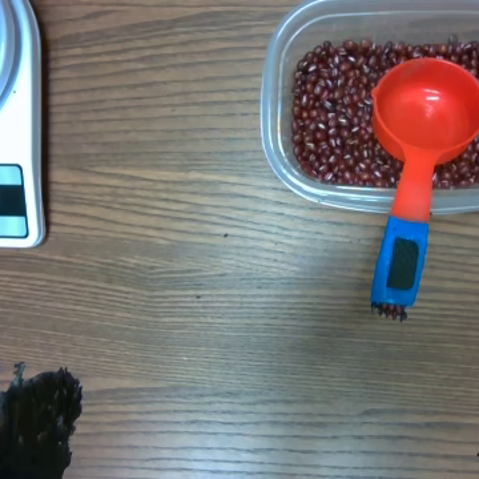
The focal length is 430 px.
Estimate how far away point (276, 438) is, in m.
0.32
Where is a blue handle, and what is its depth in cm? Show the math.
Position in the image: (398, 270)
Opposite edges: (391, 304), (410, 220)
Size in the image = sqrt((410 - 391)^2 + (304 - 220)^2) = 86 px
True size ≈ 4.4 cm
Depth = focal length * true size / size in the image = 430 * 4.4 / 86 = 22.0 cm
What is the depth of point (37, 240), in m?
0.32
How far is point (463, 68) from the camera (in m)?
0.27
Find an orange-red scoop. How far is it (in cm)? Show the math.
Position in the image: (431, 111)
Opposite edges: (374, 110), (454, 157)
Size in the image = sqrt((454 - 374)^2 + (157 - 110)^2) = 93 px
True size ≈ 5.4 cm
Depth = focal length * true size / size in the image = 430 * 5.4 / 93 = 25.0 cm
